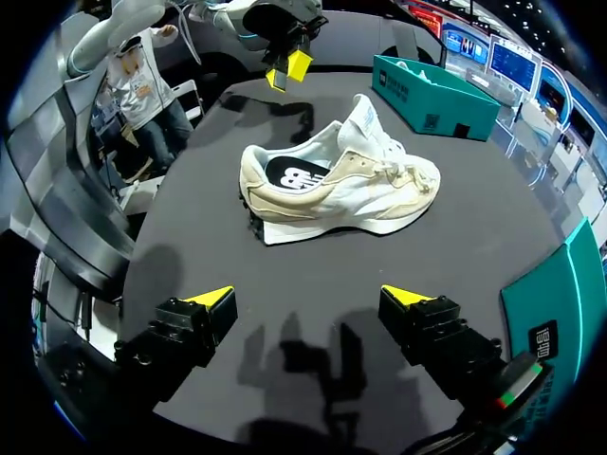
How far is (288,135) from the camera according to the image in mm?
427

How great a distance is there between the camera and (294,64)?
197mm

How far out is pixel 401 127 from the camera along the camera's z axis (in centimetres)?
43.3

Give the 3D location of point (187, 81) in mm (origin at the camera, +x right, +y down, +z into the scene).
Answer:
(-1170, -1324, 1359)

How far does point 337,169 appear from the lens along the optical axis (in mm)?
196

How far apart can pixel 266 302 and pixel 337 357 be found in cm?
10.4

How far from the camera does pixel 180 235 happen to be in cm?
28.5

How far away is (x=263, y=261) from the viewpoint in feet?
0.83

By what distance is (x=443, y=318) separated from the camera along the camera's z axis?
0.206 ft

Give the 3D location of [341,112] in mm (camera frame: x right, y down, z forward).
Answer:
(93, -286, 487)

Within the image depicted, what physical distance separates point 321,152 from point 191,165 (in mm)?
324

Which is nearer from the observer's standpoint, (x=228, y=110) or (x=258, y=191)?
(x=258, y=191)

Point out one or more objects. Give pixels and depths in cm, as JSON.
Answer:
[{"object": "shoe", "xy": [341, 185], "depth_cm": 20.6}]

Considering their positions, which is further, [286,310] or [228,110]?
[228,110]

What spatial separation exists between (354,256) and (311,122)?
35.4 cm

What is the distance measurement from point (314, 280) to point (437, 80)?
85.5cm

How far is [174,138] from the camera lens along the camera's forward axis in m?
1.01

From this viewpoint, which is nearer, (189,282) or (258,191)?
(258,191)
